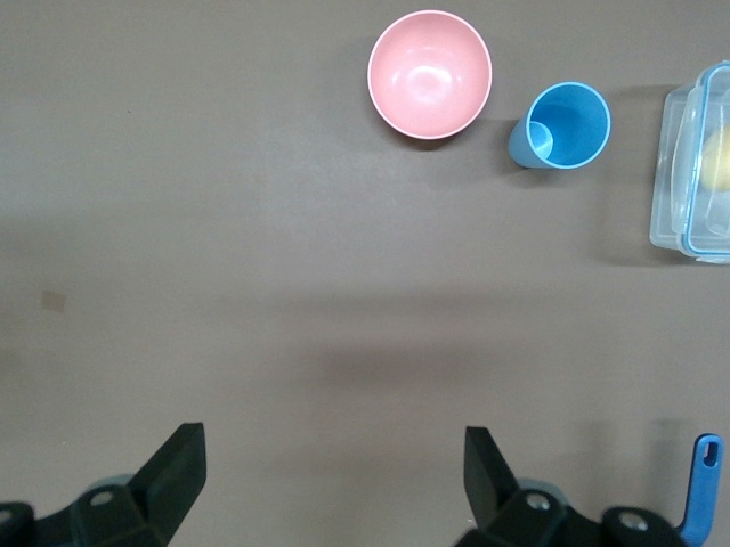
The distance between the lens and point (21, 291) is 56.6 centimetres.
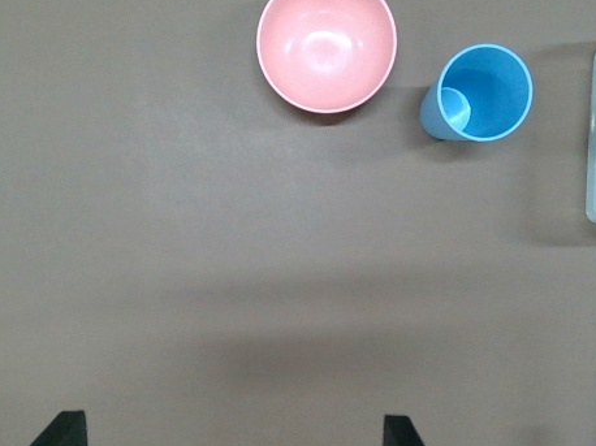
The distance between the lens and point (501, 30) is 55.8 centimetres.
